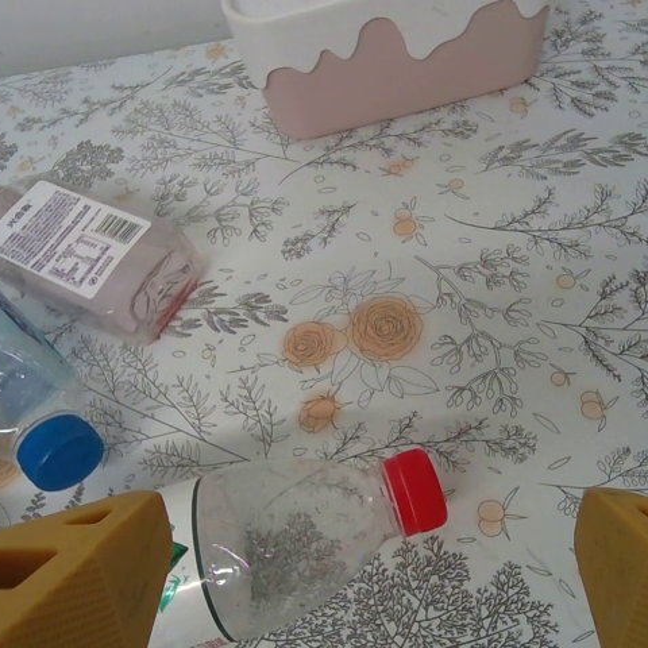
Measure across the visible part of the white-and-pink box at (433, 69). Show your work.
True size ≈ 17.9 cm
Edges: (247, 69), (535, 69)
Size in the image = 535 - 247 = 288 px
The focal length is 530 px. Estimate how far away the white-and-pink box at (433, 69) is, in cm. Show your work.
Depth = focal length · true size / size in the image = 530 · 17.9 / 288 = 32.9 cm
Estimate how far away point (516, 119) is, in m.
0.334
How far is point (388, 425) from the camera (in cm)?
25.4
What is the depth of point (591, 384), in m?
0.248
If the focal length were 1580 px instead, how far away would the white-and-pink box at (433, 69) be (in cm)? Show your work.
Depth = focal length · true size / size in the image = 1580 · 17.9 / 288 = 98.2 cm
